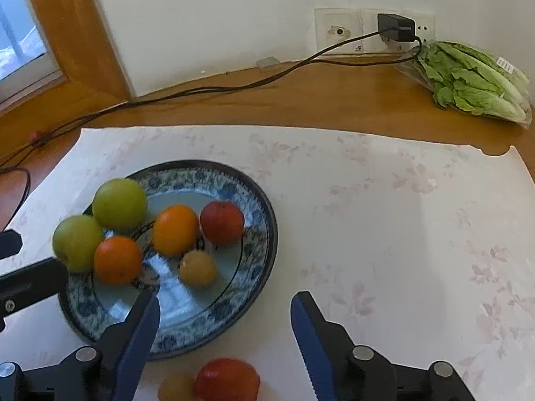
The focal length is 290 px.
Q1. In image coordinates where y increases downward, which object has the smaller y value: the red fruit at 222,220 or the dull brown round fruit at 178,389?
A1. the red fruit

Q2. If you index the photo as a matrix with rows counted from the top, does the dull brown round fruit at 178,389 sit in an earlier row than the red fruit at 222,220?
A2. no

